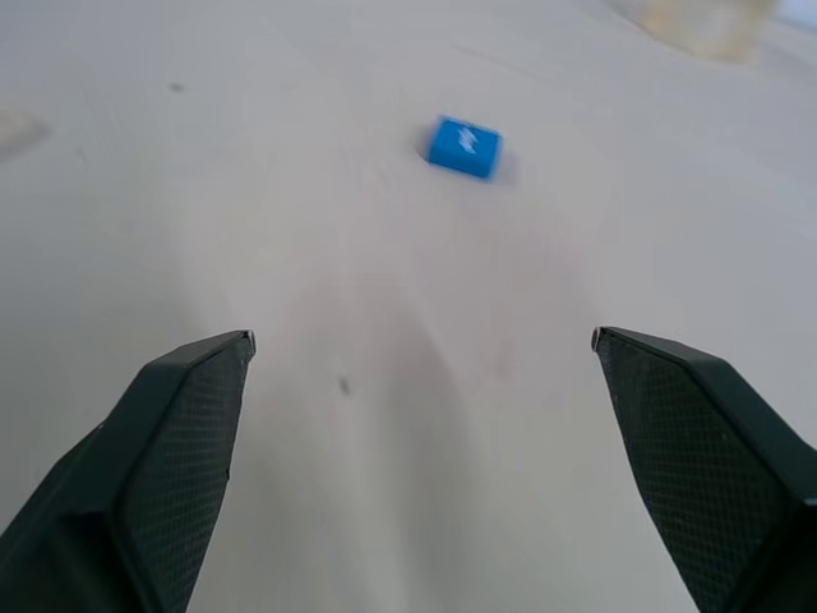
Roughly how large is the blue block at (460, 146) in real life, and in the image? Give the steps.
Actual span ≈ 3.0 cm
Edges: (434, 138), (497, 157)
Span in the image = √((497 − 434)² + (157 − 138)²) = 66 px
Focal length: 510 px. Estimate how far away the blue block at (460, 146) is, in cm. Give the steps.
Depth = focal length × actual span ÷ span in the image = 510 × 3.0 ÷ 66 = 23.2 cm
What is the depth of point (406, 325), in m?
0.167
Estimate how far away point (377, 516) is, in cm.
12.7
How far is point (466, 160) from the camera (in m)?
0.226
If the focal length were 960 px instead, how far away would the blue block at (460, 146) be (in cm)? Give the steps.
Depth = focal length × actual span ÷ span in the image = 960 × 3.0 ÷ 66 = 43.6 cm
